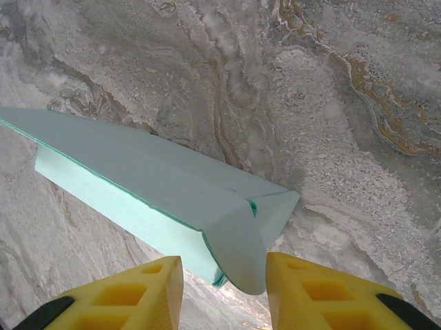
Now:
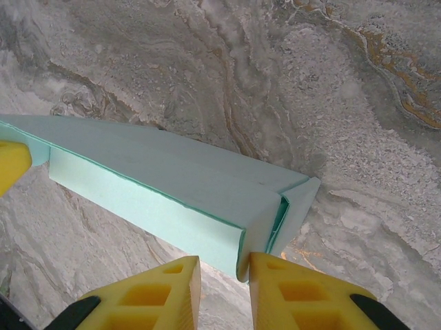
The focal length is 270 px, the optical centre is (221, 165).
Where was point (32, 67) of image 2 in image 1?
[36, 60]
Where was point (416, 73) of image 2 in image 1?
[394, 101]
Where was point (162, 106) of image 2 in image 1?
[156, 110]
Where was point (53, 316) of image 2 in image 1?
[22, 310]
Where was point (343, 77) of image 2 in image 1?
[327, 98]
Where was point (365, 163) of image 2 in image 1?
[341, 182]
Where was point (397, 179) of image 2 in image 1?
[369, 199]
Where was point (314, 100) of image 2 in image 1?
[299, 117]
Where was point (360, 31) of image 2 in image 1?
[346, 57]
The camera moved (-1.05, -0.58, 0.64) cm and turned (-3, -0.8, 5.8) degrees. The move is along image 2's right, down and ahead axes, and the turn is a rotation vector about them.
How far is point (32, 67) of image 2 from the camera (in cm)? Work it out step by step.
Match in image 1: (36, 60)
Lens distortion: small
With the camera's turn undone = (36, 60) rotated by (3, 0.8, -5.8) degrees = (27, 64)
Disparity in x = 27 − 32 = -5 px, too small to triangulate
Depth ≈ 35.0 cm
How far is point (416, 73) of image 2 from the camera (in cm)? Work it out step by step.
Match in image 1: (394, 101)
Lens distortion: small
With the camera's turn undone = (394, 101) rotated by (3, 0.8, -5.8) degrees = (394, 67)
Disparity in x = 394 − 416 = -22 px
Pixels from centre = 394 − 221 = 173 px
Depth = (focal length × move right − pixels from centre × move ahead) / disparity = (270 × (-1.05) − 173 × 0.64) / (-22) = (-283.5 − 110.72) / (-22) = -394.22 / (-22) = 17.9 cm
